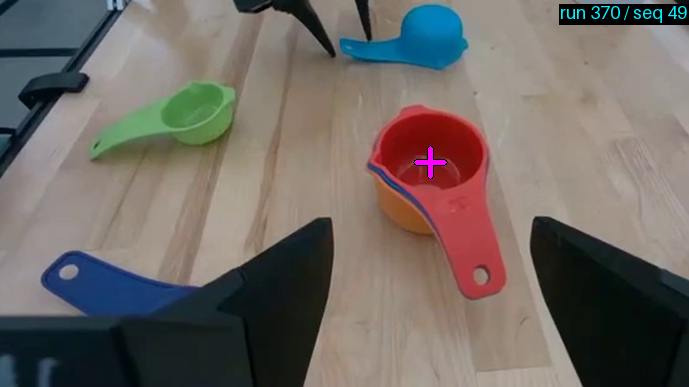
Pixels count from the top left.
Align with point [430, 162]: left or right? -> Right for point [430, 162].
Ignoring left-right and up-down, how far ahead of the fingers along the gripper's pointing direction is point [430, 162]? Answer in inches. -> 8.1 in or so.
